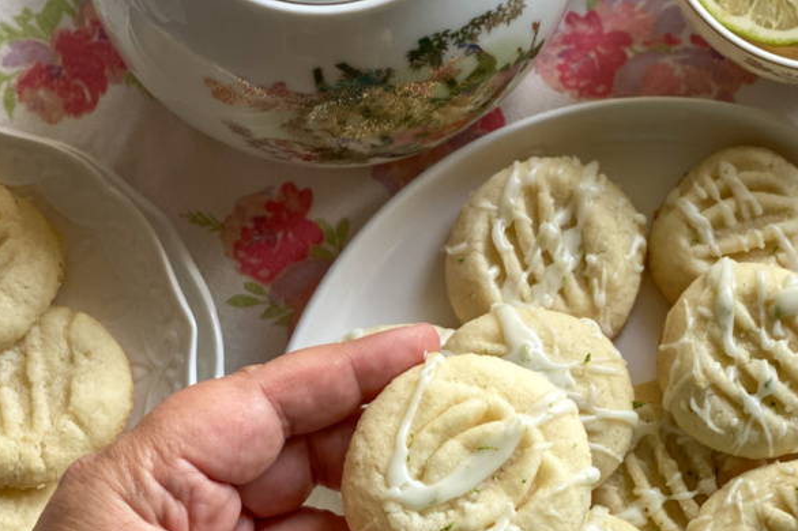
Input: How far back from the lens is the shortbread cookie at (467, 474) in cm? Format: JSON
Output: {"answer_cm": 38.5}
